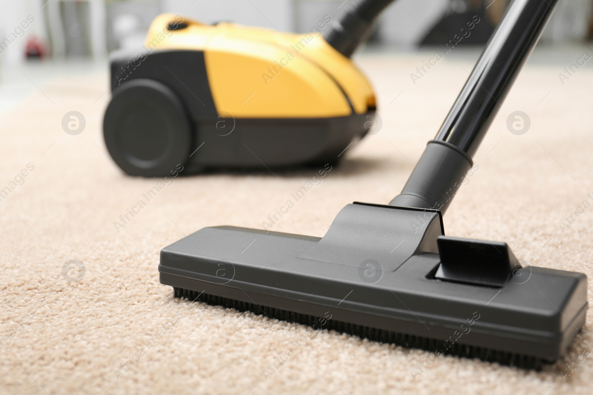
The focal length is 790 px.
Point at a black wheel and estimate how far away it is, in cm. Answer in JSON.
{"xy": [147, 129], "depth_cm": 92.6}
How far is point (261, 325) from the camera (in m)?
0.54
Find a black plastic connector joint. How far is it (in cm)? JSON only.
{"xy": [435, 177], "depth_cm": 59.0}
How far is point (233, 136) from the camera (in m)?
0.93
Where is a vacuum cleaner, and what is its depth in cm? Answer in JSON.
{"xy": [234, 99], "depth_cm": 90.5}
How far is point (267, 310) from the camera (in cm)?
55.3
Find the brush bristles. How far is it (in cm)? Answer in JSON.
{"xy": [369, 331], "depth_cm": 52.4}
